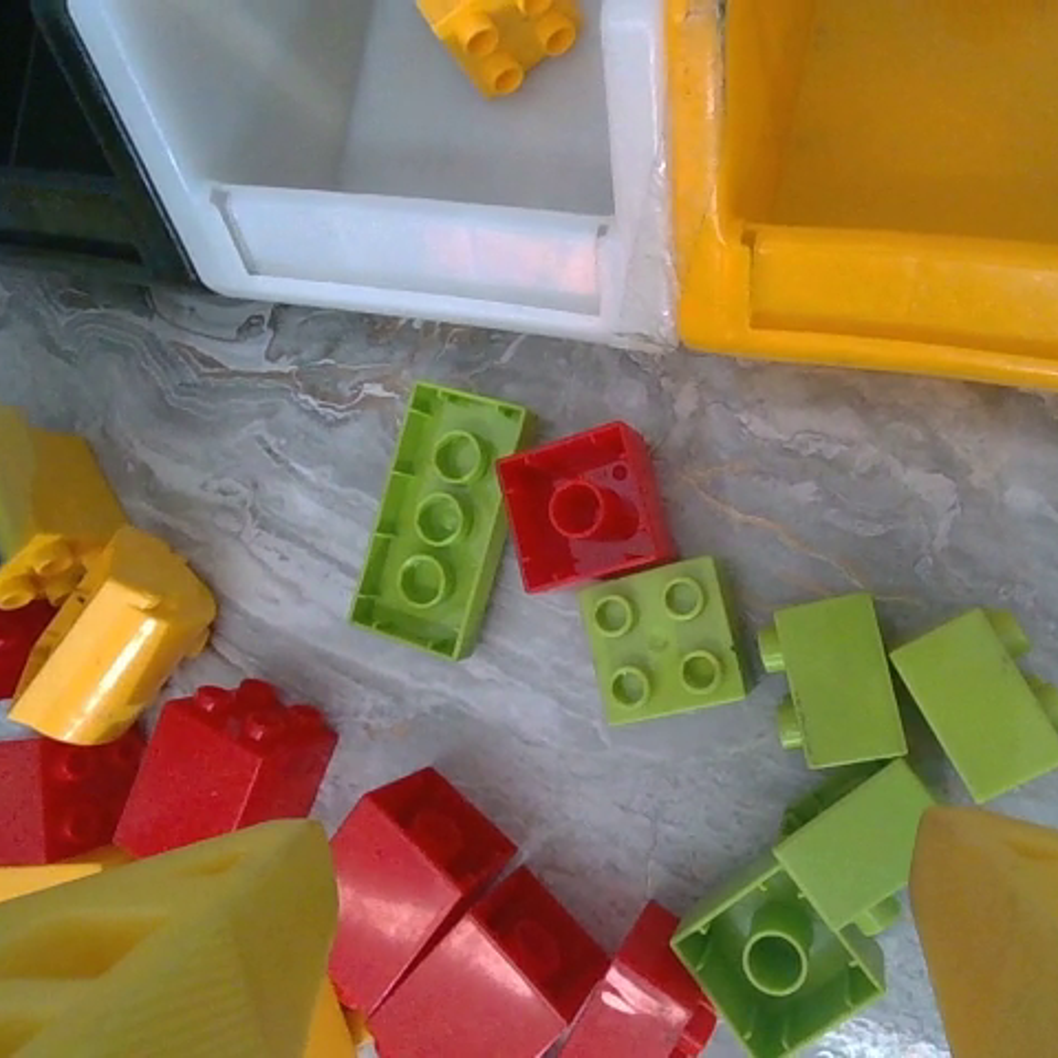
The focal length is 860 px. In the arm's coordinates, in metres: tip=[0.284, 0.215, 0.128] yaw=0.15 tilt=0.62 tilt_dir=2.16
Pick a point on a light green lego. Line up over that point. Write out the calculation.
Light green lego: pixel (838, 715)
Spot straight below the gripper: (760, 730)
Error right in the picture ≈ 0.019 m
Error up in the picture ≈ 0.006 m
Picture right, in the arm's axes = (cos(yaw), sin(yaw)) = (cos(0.15), sin(0.15)) = (0.989, 0.149)
Picture up, in the arm's axes = (-sin(yaw), cos(yaw)) = (-0.149, 0.989)
Move = error right × picture right + error up × picture up = 0.019 × (0.989, 0.149) + 0.006 × (-0.149, 0.989) = (0.018, 0.009) m
New position = tip + move = (0.284, 0.215) + (0.018, 0.009) = (0.302, 0.224) m
Distance to move = √(0.018² + 0.009²) = 0.02012 m
Lined up already (within 0.02 m)? 0.02012 ≥ 0.02, so no
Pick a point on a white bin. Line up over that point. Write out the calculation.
White bin: pixel (329, 164)
Spot straight below the gripper: (760, 730)
Error right in the picture ≈ -0.109 m
Error up in the picture ≈ 0.150 m
Picture right, in the arm's axes = (cos(yaw), sin(yaw)) = (cos(0.15), sin(0.15)) = (0.989, 0.149)
Picture up, in the arm's axes = (-sin(yaw), cos(yaw)) = (-0.149, 0.989)
Move = error right × picture right + error up × picture up = -0.109 × (0.989, 0.149) + 0.150 × (-0.149, 0.989) = (-0.130, 0.132) m
New position = tip + move = (0.284, 0.215) + (-0.130, 0.132) = (0.154, 0.347) m
Distance to move = √((-0.130)² + 0.132²) = 0.185 m
Lined up already (within 0.02 m)? 0.185 ≥ 0.02, so no
